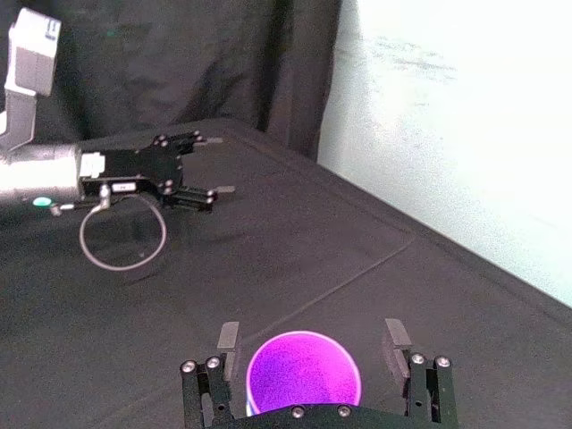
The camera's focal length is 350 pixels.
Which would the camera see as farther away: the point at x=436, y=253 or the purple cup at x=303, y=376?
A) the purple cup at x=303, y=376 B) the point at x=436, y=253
B)
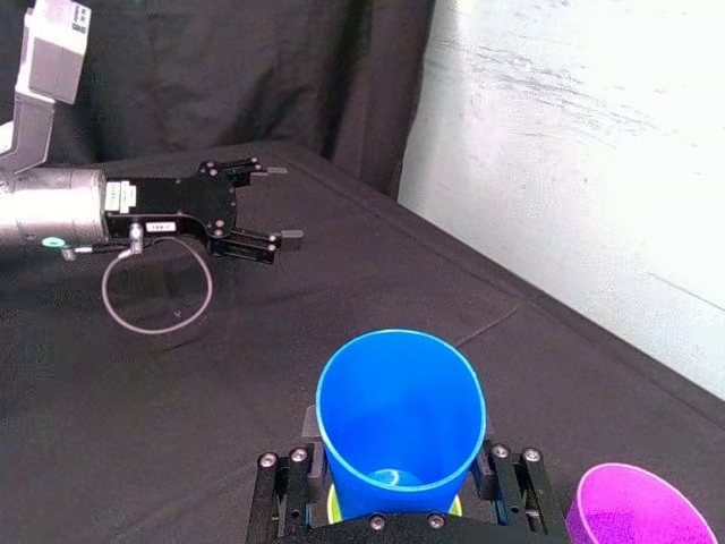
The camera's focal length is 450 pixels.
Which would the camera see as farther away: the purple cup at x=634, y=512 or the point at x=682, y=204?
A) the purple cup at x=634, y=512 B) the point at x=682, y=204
B)
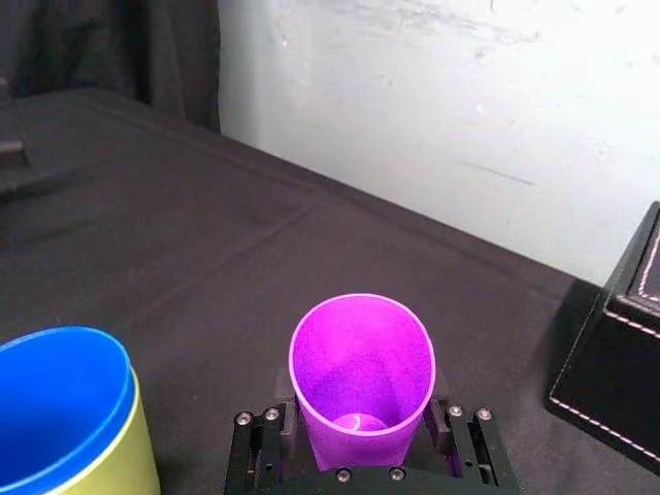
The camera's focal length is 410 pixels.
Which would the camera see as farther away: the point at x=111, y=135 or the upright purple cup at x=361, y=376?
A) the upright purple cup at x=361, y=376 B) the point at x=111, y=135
B)
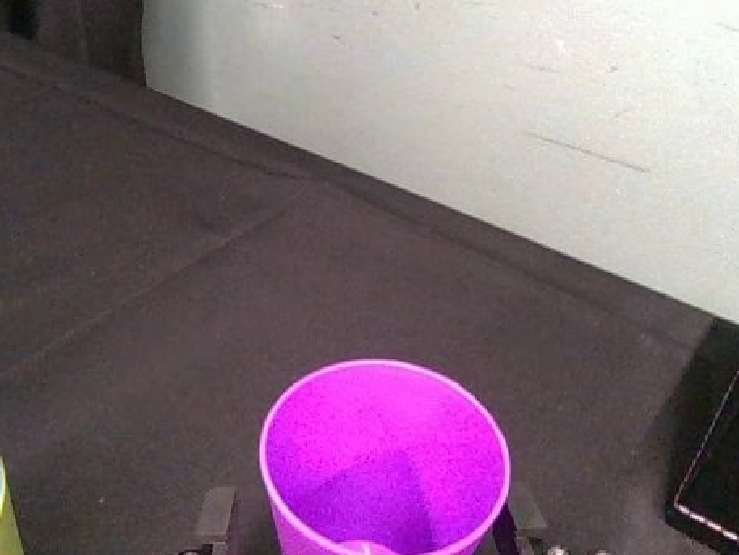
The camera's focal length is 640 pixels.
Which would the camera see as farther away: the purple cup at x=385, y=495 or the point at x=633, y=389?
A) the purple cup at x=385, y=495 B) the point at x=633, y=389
B)
